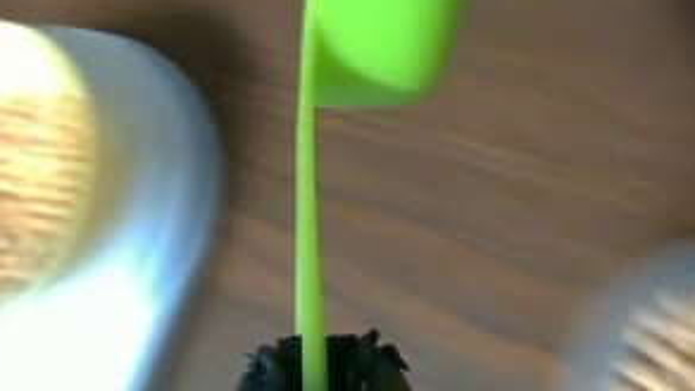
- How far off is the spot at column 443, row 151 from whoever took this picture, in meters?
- 0.307 meters
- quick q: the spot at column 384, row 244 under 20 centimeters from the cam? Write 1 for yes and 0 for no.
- 0
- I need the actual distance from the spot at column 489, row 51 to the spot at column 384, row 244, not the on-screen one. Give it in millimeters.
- 88 millimeters
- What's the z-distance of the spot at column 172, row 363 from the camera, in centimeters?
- 31.8 centimeters
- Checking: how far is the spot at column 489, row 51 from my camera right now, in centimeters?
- 31.2 centimeters
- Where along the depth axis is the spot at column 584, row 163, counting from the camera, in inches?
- 11.5 inches
